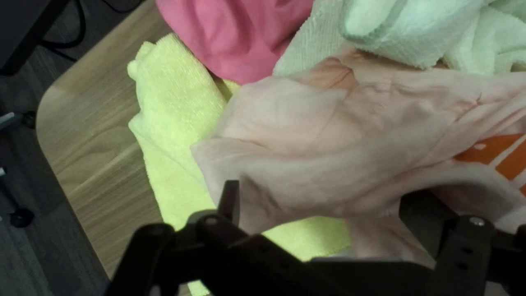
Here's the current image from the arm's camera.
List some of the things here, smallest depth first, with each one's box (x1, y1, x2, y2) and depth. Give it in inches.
1. light pink cloth: [192, 47, 526, 266], 6.2 in
2. pale green towel: [273, 0, 526, 76], 6.7 in
3. yellow towel: [128, 34, 349, 260], 8.9 in
4. bright pink cloth: [156, 0, 313, 84], 9.7 in
5. black caster wheel: [21, 111, 36, 130], 46.7 in
6. black caster wheel: [10, 209, 34, 228], 47.4 in

